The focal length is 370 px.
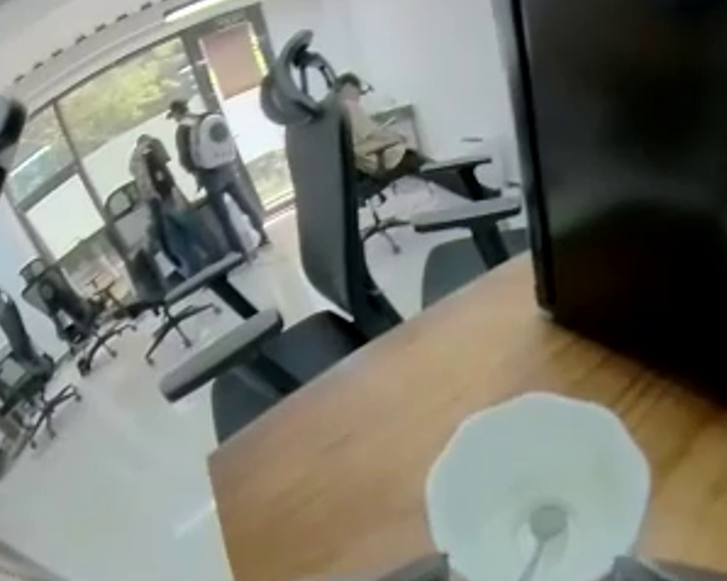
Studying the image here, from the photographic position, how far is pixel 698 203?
0.161m

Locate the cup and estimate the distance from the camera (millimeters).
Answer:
(537,482), 166 millimeters

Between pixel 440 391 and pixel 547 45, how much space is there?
296 mm

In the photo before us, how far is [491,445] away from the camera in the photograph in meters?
0.178

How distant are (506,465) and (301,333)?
107.2 centimetres

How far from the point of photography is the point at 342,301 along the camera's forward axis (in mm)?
890

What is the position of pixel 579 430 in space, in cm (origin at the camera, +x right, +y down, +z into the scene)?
(10.7, 7.0, 15.5)

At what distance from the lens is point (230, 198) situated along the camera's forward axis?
12.658ft

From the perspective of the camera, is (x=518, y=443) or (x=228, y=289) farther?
(x=228, y=289)

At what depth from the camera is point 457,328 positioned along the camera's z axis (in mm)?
408

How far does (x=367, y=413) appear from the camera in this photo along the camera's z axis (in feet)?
1.154

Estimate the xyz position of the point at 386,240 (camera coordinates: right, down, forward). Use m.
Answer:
(0.173, -0.392, 3.033)

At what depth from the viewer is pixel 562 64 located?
0.218 metres

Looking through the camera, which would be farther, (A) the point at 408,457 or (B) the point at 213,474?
(B) the point at 213,474

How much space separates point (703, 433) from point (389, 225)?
285.4cm

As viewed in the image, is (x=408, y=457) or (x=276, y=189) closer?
(x=408, y=457)

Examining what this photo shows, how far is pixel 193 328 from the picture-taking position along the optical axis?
333.0 cm

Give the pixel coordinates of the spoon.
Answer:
[533, 560]
